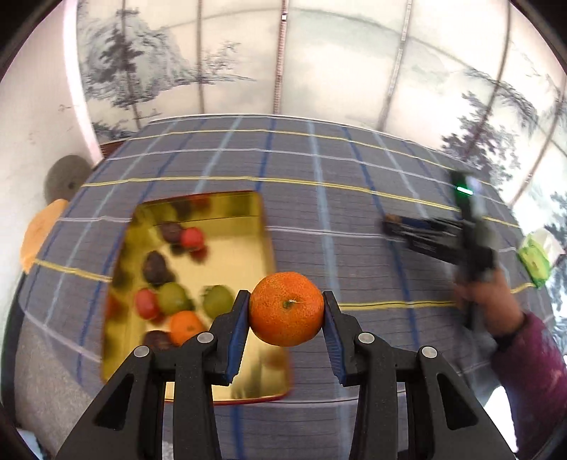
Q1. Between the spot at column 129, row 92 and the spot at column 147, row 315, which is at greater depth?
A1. the spot at column 129, row 92

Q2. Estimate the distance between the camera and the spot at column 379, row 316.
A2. 23.0 cm

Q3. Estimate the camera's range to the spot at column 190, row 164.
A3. 39.3 cm

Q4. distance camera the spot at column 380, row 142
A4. 54.2 cm

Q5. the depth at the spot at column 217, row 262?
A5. 26.1 cm

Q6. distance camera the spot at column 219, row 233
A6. 28.8 cm

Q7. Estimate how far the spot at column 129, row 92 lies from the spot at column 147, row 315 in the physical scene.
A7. 147.1 cm

